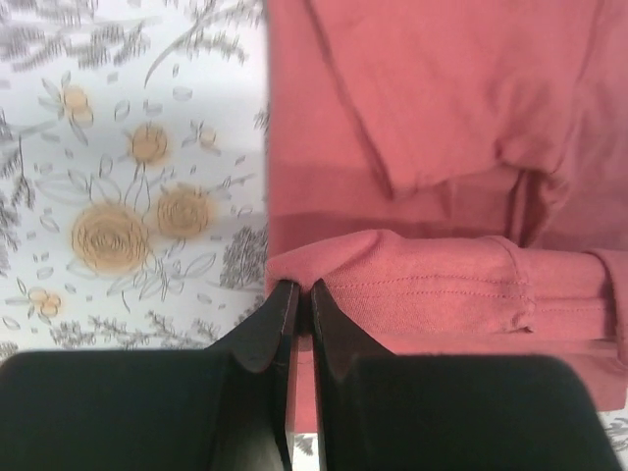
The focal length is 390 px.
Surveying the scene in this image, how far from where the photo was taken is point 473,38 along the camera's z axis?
0.183 metres

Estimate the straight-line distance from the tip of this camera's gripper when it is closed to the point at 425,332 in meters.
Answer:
0.056

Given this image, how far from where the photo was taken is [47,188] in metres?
0.194

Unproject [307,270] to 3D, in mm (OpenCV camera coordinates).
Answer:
(0, 12, 145)

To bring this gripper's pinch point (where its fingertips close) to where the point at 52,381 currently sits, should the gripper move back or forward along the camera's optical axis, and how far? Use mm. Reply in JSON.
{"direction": "back", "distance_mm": 117}

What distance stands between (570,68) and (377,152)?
100 mm

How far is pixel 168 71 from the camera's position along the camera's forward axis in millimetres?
187

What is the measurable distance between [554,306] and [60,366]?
191 mm

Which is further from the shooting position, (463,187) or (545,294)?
(463,187)

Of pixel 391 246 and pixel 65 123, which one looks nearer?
pixel 391 246

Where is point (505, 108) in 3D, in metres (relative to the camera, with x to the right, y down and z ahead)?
(0.097, -0.063, 0.185)

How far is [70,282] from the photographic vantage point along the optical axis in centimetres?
20.9

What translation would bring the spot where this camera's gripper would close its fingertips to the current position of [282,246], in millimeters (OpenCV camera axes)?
(-11, -14, 51)

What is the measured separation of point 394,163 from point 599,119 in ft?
0.359

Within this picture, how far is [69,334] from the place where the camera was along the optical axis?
0.714 feet

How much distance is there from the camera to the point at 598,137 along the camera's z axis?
0.198 meters

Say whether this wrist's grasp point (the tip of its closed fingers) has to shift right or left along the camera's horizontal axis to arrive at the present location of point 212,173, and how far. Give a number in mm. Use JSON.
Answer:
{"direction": "left", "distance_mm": 48}

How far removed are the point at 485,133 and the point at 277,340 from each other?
157 mm

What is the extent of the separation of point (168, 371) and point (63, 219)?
0.666 feet

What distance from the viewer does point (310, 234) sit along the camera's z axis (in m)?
0.195

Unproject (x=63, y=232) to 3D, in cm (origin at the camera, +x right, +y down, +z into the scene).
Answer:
(-12.8, -0.4, 20.1)

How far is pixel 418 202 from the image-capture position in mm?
195

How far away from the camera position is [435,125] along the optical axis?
187 millimetres

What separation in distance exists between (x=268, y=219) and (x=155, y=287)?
7.5 centimetres

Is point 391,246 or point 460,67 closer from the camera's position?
point 391,246
